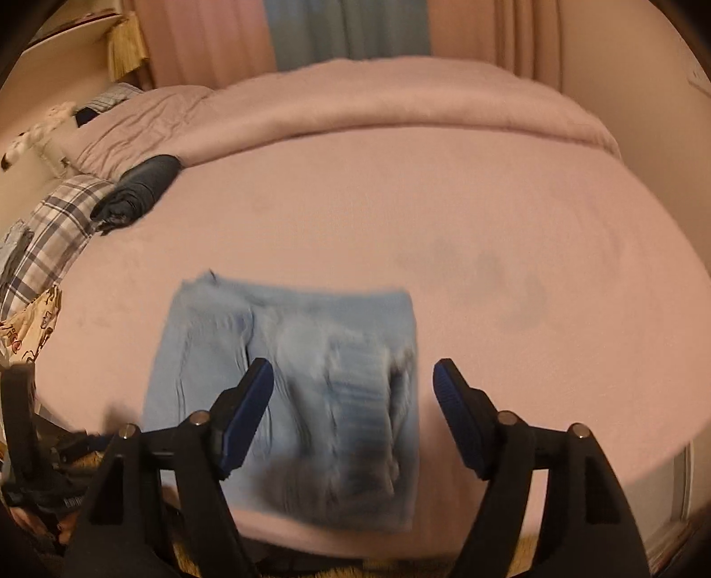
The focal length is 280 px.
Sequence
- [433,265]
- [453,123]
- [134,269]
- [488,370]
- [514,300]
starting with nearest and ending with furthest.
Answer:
[488,370]
[514,300]
[433,265]
[134,269]
[453,123]

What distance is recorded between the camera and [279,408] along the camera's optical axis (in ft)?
0.619

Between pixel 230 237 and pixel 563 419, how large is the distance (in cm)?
45.4

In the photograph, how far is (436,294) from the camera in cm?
25.7

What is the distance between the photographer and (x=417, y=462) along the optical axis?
0.538 feet

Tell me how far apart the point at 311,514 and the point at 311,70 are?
139.2 centimetres

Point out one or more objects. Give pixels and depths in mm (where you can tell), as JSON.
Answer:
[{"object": "rolled dark grey garment", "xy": [140, 192], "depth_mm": 517}, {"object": "pink duvet", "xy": [355, 102], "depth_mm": 541}, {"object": "pants", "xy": [288, 380]}]

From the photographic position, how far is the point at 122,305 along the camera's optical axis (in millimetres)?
327

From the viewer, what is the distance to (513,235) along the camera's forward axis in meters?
0.294

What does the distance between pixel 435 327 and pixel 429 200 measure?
199mm

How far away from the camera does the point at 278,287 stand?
0.283m

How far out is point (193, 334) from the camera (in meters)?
0.234

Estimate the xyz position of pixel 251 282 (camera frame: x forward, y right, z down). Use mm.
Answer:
(301, -118, -7)

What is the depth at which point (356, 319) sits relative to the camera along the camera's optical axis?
0.773ft

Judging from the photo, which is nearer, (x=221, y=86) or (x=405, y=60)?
(x=405, y=60)

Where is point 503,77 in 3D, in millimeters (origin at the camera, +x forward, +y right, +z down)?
(665, 527, -758)

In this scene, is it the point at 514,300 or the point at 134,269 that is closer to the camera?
the point at 514,300

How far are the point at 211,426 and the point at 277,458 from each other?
128 millimetres
